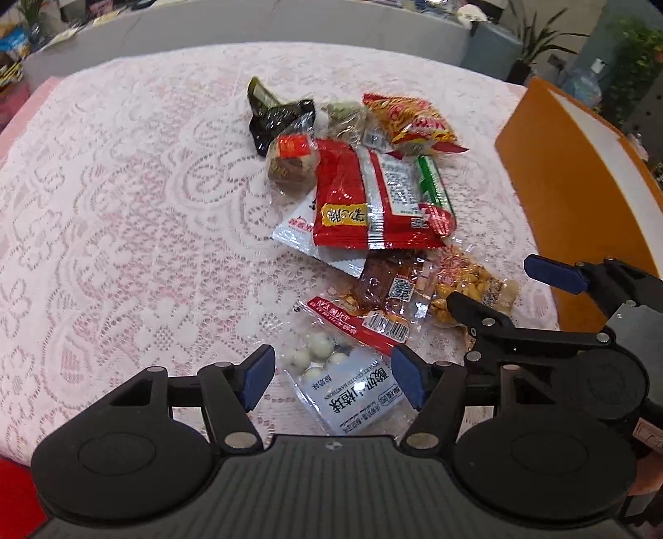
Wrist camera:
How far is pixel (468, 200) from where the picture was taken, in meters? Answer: I'd estimate 0.282 meters.
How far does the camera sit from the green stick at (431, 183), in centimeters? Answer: 25.4 centimeters or so.
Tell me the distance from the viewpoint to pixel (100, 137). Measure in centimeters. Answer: It's roughly 25.7 centimeters from the lens.
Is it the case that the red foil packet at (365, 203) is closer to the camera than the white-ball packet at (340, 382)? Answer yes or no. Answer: No.
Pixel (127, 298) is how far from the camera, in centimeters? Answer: I'd say 18.9 centimeters.
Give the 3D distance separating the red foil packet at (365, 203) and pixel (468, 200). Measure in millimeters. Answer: Straight line: 145 millimeters.
